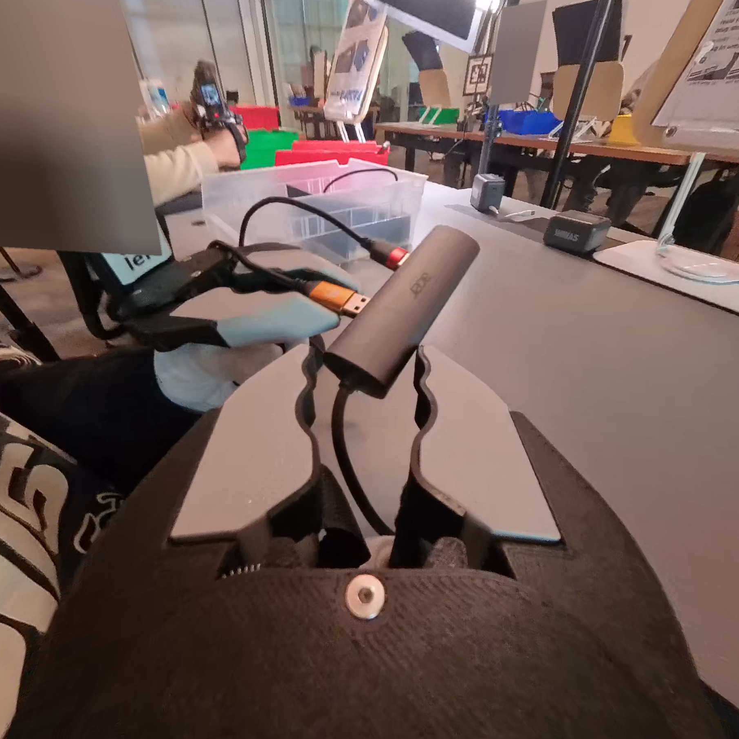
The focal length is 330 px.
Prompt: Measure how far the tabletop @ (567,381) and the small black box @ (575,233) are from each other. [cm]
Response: around 34.4 cm

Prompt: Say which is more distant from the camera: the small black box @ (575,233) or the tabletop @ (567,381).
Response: the small black box

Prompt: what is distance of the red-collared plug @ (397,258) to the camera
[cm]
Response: around 16.8 cm

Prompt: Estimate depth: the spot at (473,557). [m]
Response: around 0.066 m

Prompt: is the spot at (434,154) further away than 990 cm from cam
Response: no

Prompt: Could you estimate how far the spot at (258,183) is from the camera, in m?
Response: around 0.549 m

